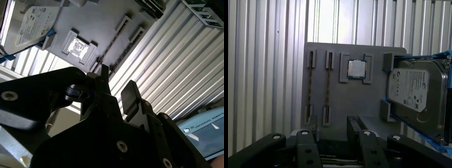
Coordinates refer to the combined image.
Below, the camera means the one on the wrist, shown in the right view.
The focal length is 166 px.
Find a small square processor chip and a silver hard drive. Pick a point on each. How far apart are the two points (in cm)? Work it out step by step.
Small square processor chip: at (355, 69), depth ≈ 32.1 cm
Silver hard drive: at (415, 88), depth ≈ 24.1 cm
Gap across the image ≈ 7.6 cm
Depth gap = 32.1 − 24.1 = 8.0 cm
Distance = √(gap across the image² + depth gap²) = √(7.6² + 8.0²) = 11.0 cm
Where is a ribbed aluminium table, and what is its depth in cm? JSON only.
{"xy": [249, 71], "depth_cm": 33.8}
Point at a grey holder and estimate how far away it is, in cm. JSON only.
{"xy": [353, 101], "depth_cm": 33.5}
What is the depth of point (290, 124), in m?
0.34
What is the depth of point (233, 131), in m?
0.34
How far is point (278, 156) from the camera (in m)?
0.10
